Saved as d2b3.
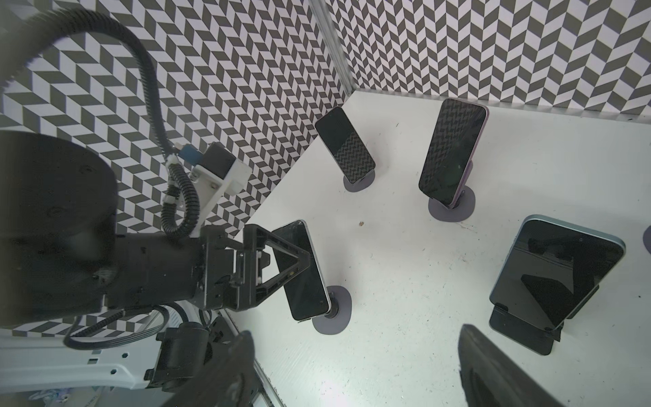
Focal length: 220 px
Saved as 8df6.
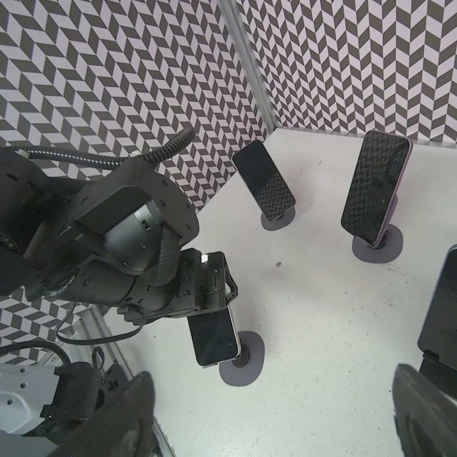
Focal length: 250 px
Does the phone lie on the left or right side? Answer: right
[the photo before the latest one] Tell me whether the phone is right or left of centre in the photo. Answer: right
